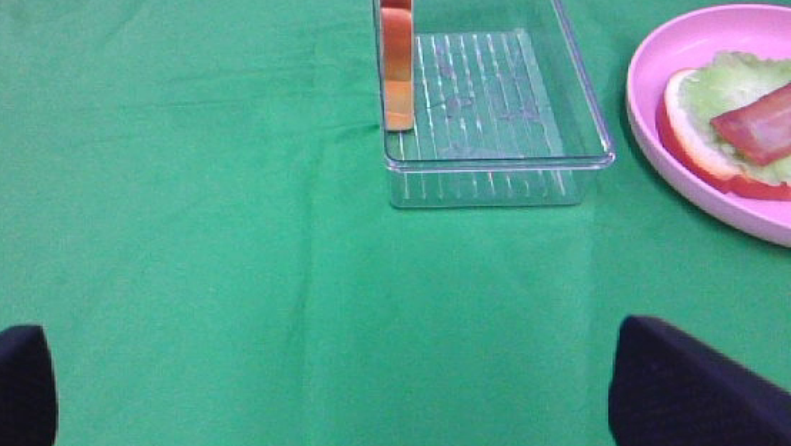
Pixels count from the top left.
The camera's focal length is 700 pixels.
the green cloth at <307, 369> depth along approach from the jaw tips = 0.220 meters.
